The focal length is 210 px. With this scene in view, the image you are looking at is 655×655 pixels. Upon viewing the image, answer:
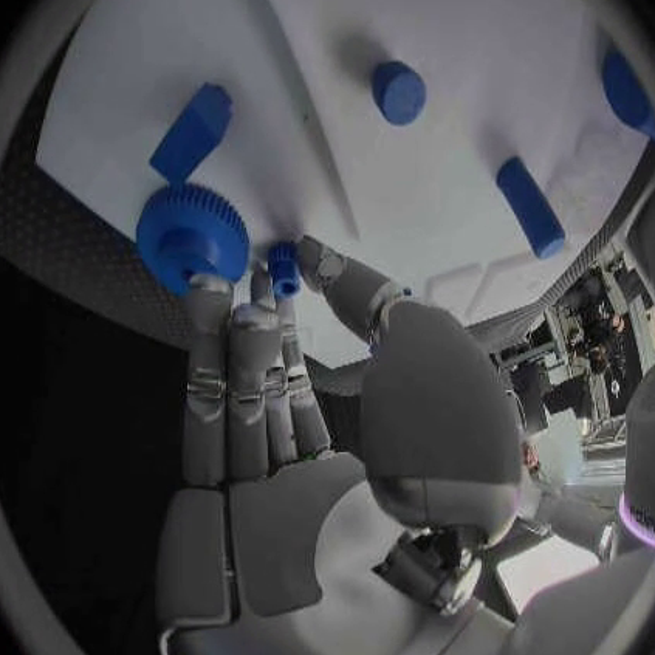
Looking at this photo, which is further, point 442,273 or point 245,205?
point 442,273

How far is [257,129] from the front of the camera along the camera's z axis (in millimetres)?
63

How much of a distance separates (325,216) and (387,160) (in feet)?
0.139

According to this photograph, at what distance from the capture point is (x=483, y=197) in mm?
83

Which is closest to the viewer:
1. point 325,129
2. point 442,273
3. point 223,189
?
point 325,129

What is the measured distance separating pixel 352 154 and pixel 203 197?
0.209 ft

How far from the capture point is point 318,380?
46.1 centimetres

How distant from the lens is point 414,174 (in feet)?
0.248

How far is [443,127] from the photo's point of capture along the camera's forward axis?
2.22 inches

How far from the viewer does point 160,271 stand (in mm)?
86

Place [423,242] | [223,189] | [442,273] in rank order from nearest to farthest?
[223,189] → [423,242] → [442,273]

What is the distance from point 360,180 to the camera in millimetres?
78

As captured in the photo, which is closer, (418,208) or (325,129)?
(325,129)

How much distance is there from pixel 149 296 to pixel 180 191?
105 millimetres

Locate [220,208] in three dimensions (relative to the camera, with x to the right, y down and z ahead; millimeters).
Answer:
(-48, -43, 81)

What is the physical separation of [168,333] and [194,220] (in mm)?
160

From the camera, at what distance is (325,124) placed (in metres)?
0.057

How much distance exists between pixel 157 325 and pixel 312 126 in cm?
20.2

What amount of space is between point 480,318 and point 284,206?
0.310 meters

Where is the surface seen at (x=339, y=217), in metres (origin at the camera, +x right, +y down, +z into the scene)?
(0.006, -0.047, 0.106)

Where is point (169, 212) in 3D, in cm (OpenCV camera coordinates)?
(-6.8, -4.0, 6.9)

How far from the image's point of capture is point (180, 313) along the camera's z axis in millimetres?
160

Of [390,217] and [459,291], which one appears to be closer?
[390,217]
